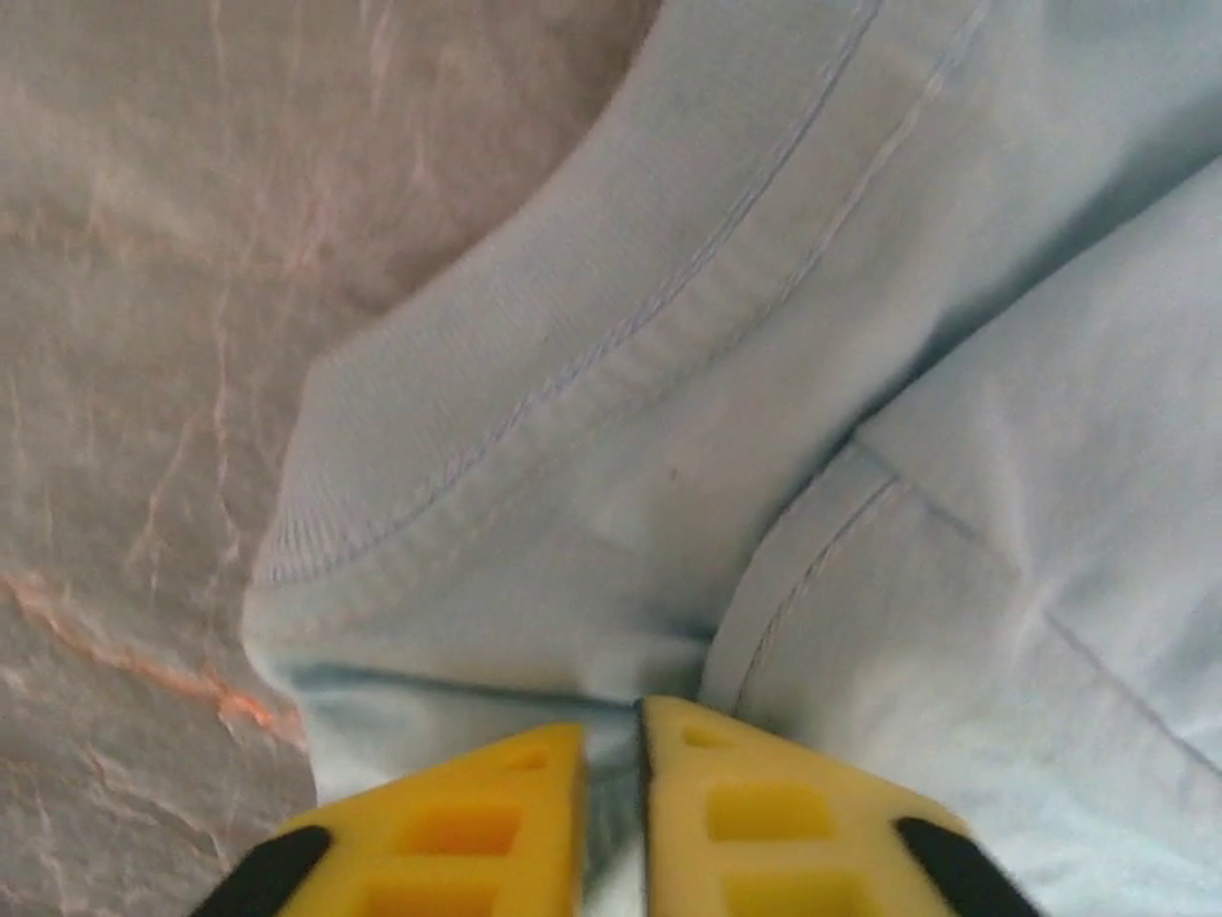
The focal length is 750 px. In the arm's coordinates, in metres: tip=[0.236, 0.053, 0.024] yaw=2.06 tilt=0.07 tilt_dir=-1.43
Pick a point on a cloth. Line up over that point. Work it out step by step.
Cloth: at (808, 425)
Going straight down, the gripper lands at: (611, 738)
Gap right in the image ≈ 0.020 m
Gap up in the image ≈ 0.042 m
Image right, in the arm's axes = (cos(yaw), sin(yaw)) = (cos(2.06), sin(2.06)) = (-0.470, 0.883)
Image up, in the arm's axes = (-sin(yaw), cos(yaw)) = (-0.883, -0.470)
Move = gap right × image right + gap up × image up = 0.020 × (-0.470, 0.883) + 0.042 × (-0.883, -0.470) = (-0.046, -0.002) m
Goal = tip + move = (0.236, 0.053) + (-0.046, -0.002) = (0.190, 0.051) m
Distance to move = √((-0.046)² + (-0.002)²) = 0.046 m
Already lined up (within 0.02 m)? 0.046 ≥ 0.02, so no
